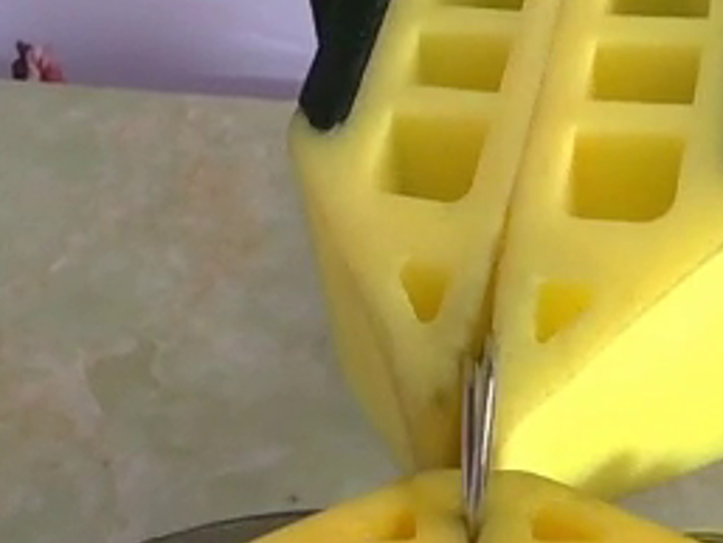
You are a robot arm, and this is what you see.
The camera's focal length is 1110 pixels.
Prompt: what depth is the point at (209,243) at
A rough figure will do. Don't use digits.
Response: Five hundred sixty-two millimetres

Prompt: From where this photo was taken, how far away is the point at (606,398)? A rough figure will do. Don't use digits.
Response: Ninety-six millimetres

Prompt: Estimate the distance from the camera to the point at (327,150). A rough figure will do. Don't use digits.
Response: One hundred ten millimetres

Prompt: In this picture, how far from the camera is the point at (353,327)? A rough figure will do. Don't use digits.
Response: One hundred eight millimetres

Prompt: Could you estimate how far the point at (23,271) is from the camera? A rough figure will do. Don't use digits.
Response: Five hundred thirty-nine millimetres

